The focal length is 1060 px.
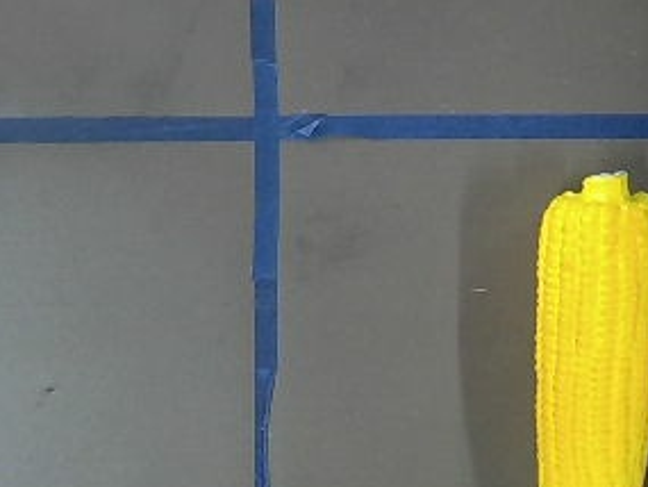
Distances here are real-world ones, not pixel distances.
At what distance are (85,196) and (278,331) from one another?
97mm

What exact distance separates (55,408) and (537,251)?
0.216 metres

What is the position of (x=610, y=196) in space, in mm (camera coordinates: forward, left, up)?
(414, -111, 18)

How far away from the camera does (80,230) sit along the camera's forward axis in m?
0.437

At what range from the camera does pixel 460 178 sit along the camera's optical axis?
44.4cm

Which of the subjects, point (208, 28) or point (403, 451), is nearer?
point (208, 28)

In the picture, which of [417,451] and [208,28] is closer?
[208,28]

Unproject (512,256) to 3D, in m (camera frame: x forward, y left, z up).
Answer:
(0.449, -0.080, -0.006)

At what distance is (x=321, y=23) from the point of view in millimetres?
432

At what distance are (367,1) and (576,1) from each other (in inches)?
3.32

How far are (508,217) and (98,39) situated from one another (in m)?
0.182

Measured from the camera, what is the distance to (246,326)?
0.447 meters

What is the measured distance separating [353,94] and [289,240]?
65mm

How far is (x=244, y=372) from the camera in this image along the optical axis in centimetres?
45.0

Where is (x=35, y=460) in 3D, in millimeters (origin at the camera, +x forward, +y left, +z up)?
(450, 125, -94)

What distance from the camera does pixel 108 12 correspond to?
426mm

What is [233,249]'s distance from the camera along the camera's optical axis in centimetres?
44.2

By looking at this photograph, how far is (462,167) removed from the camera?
1.453 feet

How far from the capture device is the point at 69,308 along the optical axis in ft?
1.448

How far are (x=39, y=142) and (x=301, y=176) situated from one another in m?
0.107
